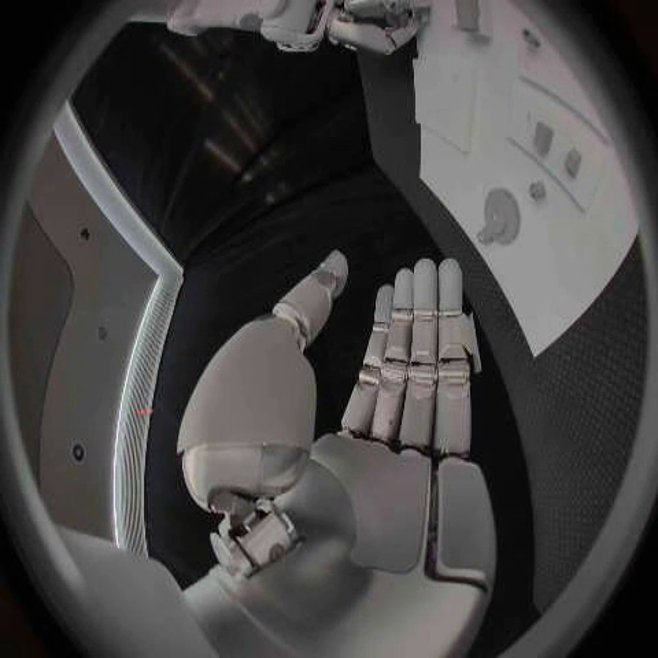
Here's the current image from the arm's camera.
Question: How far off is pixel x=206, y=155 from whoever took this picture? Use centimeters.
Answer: 98.1 centimeters.

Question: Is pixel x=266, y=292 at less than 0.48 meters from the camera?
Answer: No.

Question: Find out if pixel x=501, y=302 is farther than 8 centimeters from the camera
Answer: Yes.

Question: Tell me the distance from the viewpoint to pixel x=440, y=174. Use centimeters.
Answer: 25.5 centimeters.

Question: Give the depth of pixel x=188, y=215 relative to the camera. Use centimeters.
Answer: 129.2 centimeters.

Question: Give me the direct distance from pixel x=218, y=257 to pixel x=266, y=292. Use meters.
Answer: 0.779 meters.

